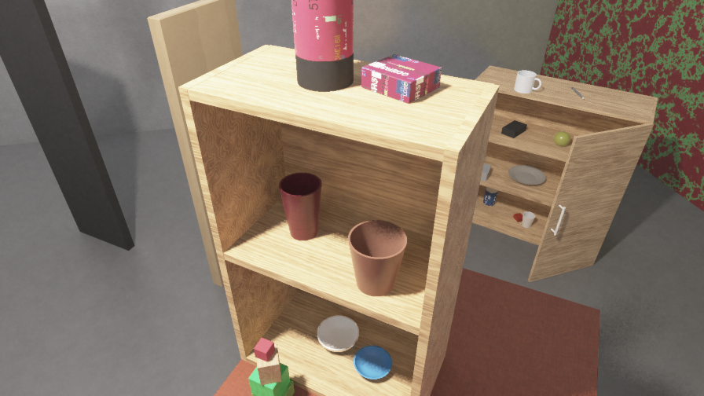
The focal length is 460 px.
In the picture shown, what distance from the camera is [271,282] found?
948 millimetres

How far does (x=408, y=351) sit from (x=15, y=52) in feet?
7.027

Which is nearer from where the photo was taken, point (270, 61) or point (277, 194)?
point (270, 61)

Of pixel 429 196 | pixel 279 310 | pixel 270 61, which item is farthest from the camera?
pixel 279 310

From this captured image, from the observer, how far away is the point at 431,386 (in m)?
0.872

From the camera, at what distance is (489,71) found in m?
2.480

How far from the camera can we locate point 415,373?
0.702m

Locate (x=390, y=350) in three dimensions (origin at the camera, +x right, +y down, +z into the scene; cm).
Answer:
(7.9, 31.6, 94.9)

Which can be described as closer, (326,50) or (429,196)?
(326,50)

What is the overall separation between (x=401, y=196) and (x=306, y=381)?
41.5 cm

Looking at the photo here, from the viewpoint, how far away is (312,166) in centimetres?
83.9

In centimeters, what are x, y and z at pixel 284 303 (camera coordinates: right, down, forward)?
(-15.1, 23.8, 103.2)

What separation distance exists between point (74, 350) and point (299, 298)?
5.045 ft

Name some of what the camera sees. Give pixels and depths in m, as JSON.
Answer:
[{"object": "box", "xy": [401, 78], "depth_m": 0.556}, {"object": "bowl", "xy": [338, 333], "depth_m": 0.979}, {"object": "cube", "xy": [264, 350], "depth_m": 0.773}, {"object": "cup", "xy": [302, 206], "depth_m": 0.737}]

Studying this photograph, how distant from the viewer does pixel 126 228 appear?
2.500 m

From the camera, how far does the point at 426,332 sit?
2.096ft

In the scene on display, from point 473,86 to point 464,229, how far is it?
0.681ft

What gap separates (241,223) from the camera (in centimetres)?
79.2
